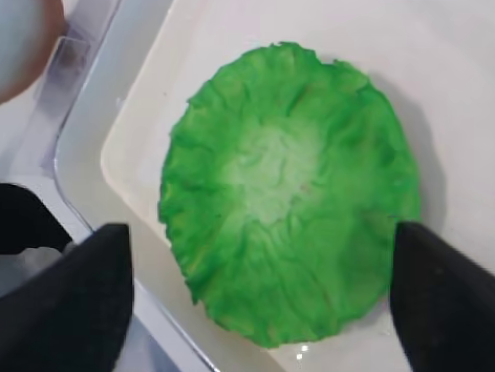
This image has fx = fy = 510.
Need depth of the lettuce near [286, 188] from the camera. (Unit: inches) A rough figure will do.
8 in.

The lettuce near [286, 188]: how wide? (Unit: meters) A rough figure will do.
0.11 m.

